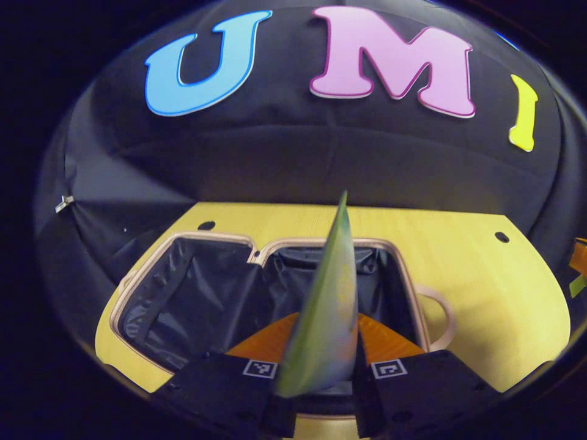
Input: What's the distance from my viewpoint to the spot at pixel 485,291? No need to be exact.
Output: 9 in or so.
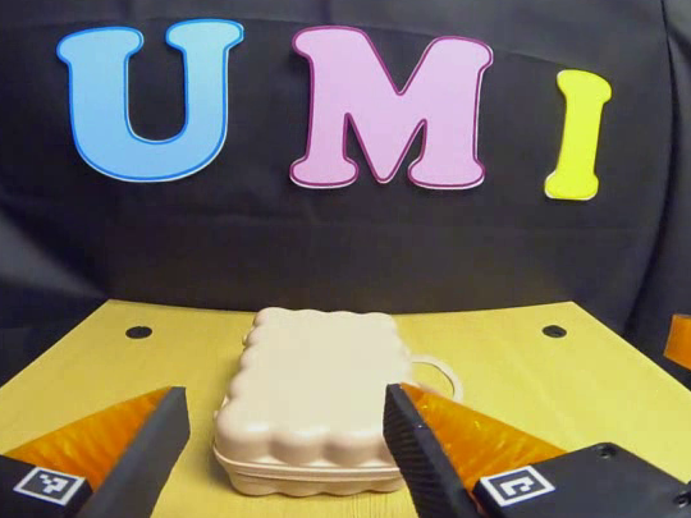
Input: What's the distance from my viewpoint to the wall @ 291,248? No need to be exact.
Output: 29 in or so.
